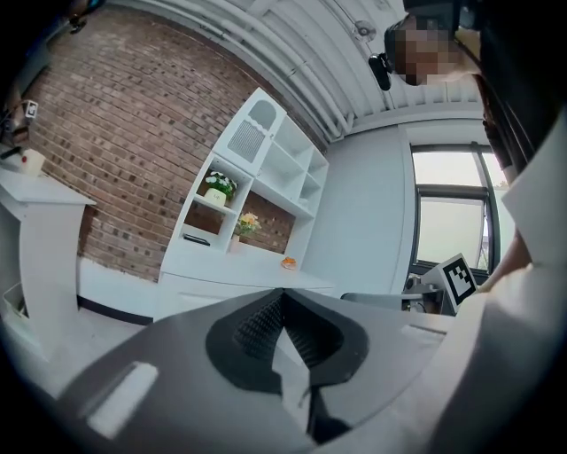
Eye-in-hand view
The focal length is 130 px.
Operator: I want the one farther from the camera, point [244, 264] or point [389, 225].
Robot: point [389, 225]
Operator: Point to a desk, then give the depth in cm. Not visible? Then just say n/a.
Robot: [232, 281], 40.6 centimeters
